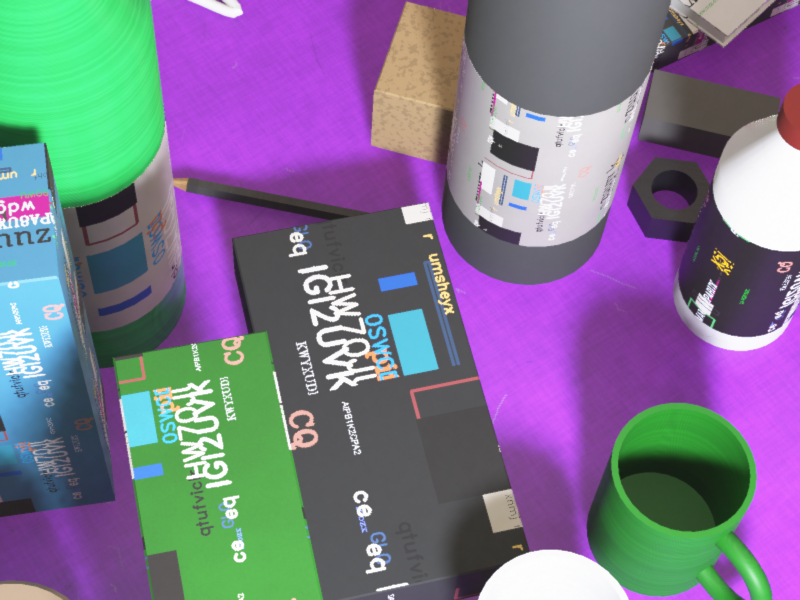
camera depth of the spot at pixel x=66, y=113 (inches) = 27.1
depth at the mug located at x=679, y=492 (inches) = 33.9
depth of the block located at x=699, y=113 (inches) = 37.3
